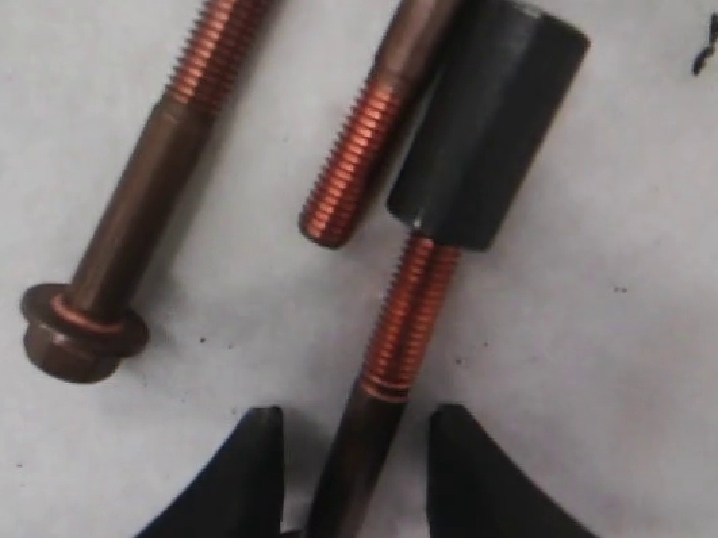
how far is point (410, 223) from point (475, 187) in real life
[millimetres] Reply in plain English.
Best guess: 11 millimetres.

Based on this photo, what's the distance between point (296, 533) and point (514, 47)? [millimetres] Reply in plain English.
Estimated: 90 millimetres.

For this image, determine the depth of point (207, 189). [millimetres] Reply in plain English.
Approximately 109 millimetres.

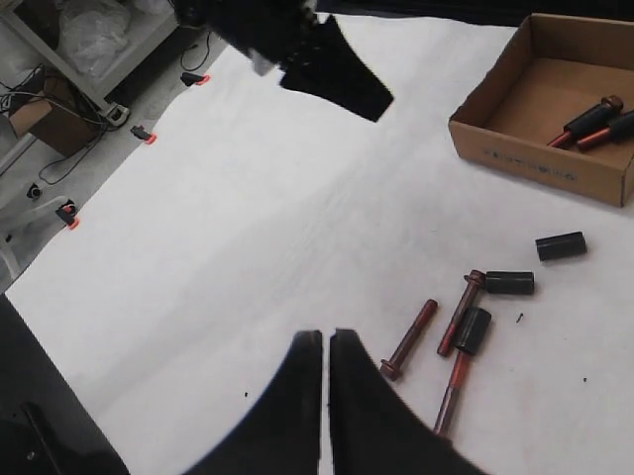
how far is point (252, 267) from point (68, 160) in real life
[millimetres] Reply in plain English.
Best guess: 2101 millimetres.

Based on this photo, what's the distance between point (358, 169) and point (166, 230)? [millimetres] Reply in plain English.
Estimated: 259 millimetres.

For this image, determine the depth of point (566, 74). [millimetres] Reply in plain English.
Approximately 475 millimetres.

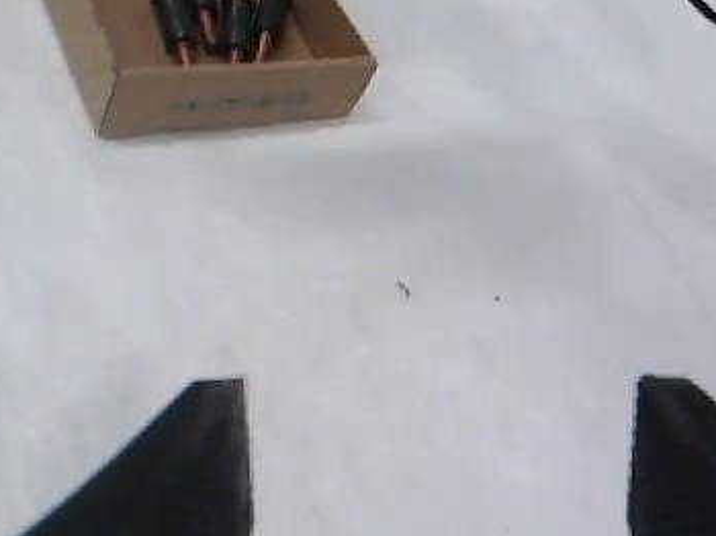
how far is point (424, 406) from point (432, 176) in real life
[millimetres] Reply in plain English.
Best guess: 150 millimetres.

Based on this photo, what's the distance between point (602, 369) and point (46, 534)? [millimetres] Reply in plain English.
Estimated: 501 millimetres.

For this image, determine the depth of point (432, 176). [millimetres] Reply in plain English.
Approximately 590 millimetres.

